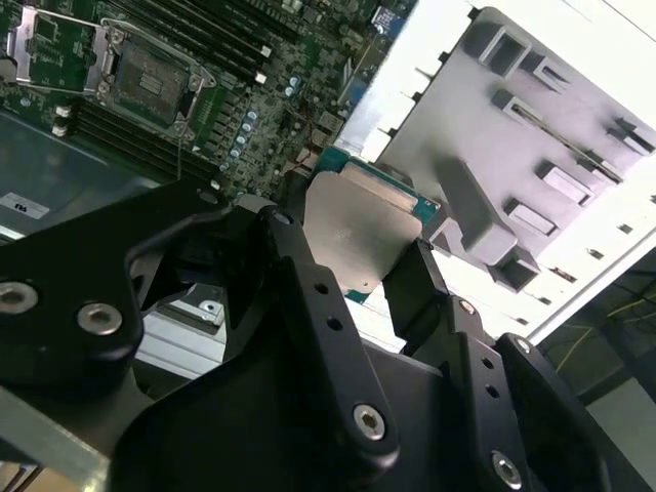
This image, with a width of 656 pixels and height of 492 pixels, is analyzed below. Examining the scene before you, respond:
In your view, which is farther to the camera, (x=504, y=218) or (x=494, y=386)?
(x=504, y=218)

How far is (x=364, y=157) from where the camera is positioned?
16.22 inches

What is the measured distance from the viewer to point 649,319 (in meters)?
1.54

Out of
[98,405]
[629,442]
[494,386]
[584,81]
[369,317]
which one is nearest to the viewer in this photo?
[98,405]

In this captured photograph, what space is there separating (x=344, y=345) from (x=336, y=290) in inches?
0.66

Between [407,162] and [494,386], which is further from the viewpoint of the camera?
[407,162]

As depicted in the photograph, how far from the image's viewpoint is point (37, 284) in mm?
60

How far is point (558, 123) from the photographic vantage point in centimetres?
37.9

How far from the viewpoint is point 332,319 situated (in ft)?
0.26

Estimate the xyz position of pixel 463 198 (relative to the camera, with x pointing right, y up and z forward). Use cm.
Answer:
(11.8, 3.9, 34.8)

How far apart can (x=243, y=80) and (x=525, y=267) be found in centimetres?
34.5

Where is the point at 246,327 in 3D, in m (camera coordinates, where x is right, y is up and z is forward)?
(-0.019, -0.020, 0.096)

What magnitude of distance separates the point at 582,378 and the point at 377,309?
1.70 metres

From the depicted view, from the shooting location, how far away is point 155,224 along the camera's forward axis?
0.09 metres

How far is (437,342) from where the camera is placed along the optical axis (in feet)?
0.35

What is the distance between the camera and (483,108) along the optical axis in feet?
1.23

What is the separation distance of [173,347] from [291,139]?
359 mm

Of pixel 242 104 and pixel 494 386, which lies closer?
pixel 494 386

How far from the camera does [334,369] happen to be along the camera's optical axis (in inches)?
2.63

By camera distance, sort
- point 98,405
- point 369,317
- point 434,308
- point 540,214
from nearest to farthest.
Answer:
point 98,405 < point 434,308 < point 540,214 < point 369,317

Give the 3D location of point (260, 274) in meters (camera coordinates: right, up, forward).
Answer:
(-0.016, -0.007, 0.100)

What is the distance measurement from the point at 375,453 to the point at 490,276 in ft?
1.53

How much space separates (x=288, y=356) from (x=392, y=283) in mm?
77
